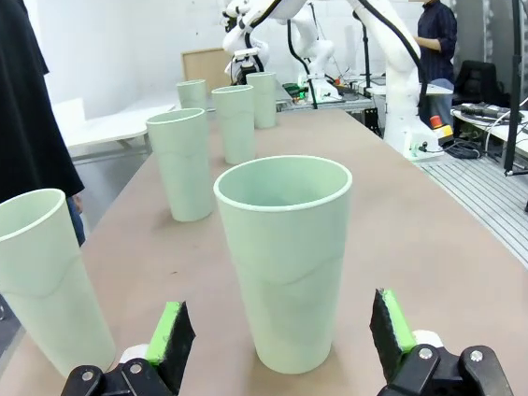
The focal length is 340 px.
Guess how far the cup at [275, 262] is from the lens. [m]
0.194 m.

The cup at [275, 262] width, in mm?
70 mm.

